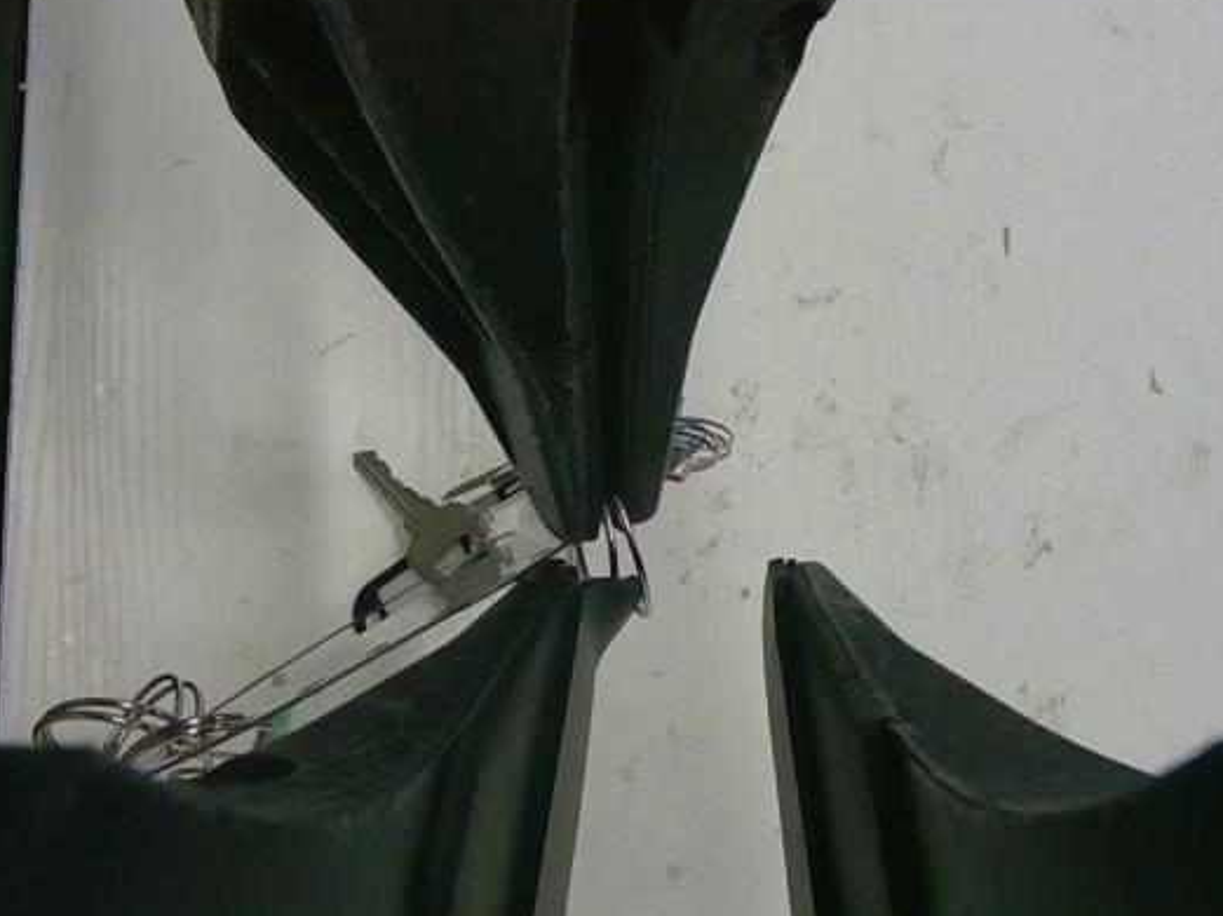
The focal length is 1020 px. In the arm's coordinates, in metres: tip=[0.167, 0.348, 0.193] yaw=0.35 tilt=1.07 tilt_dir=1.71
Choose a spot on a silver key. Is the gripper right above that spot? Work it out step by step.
Silver key: at (444, 529)
Where the gripper would land: (476, 601)
Error right in the image ≈ -0.011 m
Error up in the image ≈ 0.022 m
Image right, in the arm's axes = (cos(yaw), sin(yaw)) = (cos(0.35), sin(0.35)) = (0.939, 0.343)
Image up, in the arm's axes = (-sin(yaw), cos(yaw)) = (-0.343, 0.939)
Move = error right · image right + error up · image up = -0.011 · (0.939, 0.343) + 0.022 · (-0.343, 0.939) = (-0.018, 0.017) m
New position = tip + move = (0.167, 0.348) + (-0.018, 0.017) = (0.149, 0.365) m
Length of the move = √((-0.018)² + 0.017²) = 0.025 m
Lined up (within 0.02 m)? 0.025 ≥ 0.02, so no
